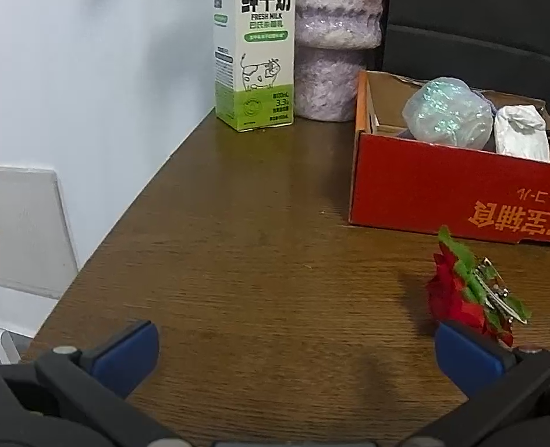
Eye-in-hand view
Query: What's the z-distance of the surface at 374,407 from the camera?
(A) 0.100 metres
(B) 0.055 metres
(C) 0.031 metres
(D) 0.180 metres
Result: (D)
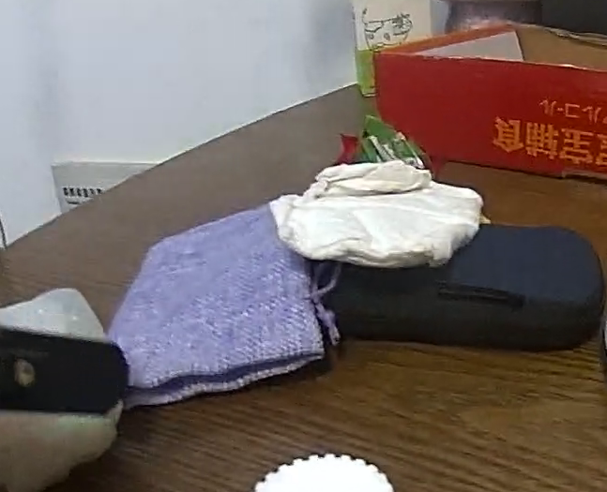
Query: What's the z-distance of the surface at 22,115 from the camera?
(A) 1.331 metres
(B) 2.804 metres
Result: (A)
